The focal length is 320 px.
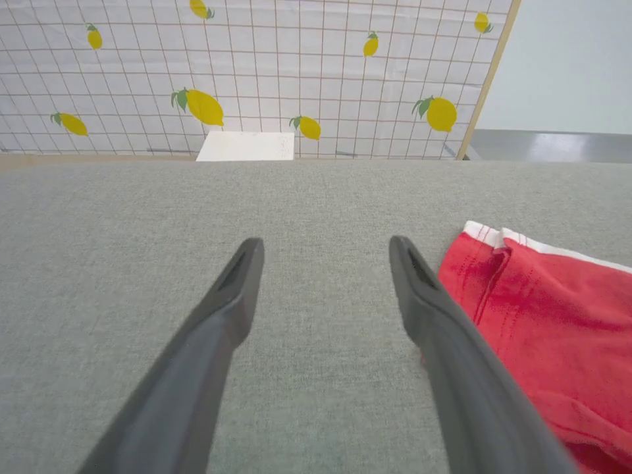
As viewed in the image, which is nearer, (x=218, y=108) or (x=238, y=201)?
(x=238, y=201)

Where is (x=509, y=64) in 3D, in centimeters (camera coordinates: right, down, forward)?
(54.6, -48.6, 86.9)

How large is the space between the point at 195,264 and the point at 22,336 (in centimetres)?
10.3

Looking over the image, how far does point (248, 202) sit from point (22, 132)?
34.50 inches

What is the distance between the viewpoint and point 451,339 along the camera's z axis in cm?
6.9

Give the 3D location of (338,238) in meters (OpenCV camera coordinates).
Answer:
(0.017, 0.001, 0.240)

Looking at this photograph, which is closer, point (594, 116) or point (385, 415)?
point (385, 415)

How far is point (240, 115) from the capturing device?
0.768 metres

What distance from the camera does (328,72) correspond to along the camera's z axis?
0.707 metres

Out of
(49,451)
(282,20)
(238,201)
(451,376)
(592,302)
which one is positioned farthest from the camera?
(282,20)

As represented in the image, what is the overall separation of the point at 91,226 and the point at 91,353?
0.115 metres

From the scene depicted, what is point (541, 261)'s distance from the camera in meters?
0.198

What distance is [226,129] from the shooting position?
2.596 ft

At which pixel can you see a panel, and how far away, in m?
(263, 65), 0.689 m

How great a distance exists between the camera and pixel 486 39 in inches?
26.39

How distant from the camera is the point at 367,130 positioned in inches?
31.89

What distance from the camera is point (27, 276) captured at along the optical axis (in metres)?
0.210

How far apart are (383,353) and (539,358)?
0.271ft
